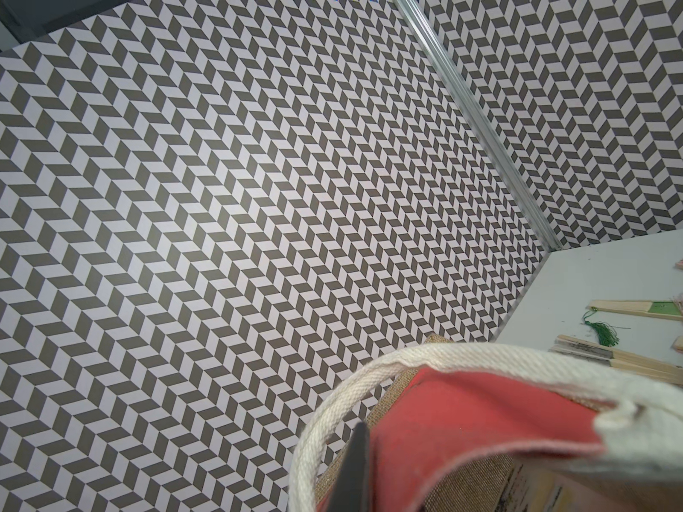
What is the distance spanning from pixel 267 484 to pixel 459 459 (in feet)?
1.817

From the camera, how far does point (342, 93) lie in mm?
618

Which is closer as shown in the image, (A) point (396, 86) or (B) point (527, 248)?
(A) point (396, 86)

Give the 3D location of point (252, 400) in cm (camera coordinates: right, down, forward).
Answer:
(-15.3, 23.8, 49.7)

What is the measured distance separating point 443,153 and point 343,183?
0.928 ft

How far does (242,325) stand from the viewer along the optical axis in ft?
1.666

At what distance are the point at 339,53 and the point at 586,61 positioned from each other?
46.6cm

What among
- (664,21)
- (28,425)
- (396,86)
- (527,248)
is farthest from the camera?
(527,248)

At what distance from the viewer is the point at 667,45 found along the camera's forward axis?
17.24 inches

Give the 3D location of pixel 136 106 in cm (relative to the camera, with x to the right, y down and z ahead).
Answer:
(-32.0, -21.7, 48.2)

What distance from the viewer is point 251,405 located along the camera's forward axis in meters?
0.495

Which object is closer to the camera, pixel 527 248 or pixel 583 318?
pixel 583 318

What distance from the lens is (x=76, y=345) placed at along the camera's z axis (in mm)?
426

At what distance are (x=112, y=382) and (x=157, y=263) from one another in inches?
6.86

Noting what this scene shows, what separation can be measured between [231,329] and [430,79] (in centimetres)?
69.3

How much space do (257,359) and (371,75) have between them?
601mm

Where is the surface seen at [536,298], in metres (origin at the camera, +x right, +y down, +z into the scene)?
(0.490, 0.098, 0.685)

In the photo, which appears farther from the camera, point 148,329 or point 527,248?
point 527,248

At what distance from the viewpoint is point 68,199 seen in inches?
17.39

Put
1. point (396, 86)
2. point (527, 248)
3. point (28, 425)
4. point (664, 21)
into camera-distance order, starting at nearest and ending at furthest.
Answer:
1. point (28, 425)
2. point (664, 21)
3. point (396, 86)
4. point (527, 248)

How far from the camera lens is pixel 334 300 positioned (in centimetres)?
57.5

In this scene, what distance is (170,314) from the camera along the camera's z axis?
47.2cm

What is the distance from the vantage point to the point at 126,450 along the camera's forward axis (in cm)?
42.8
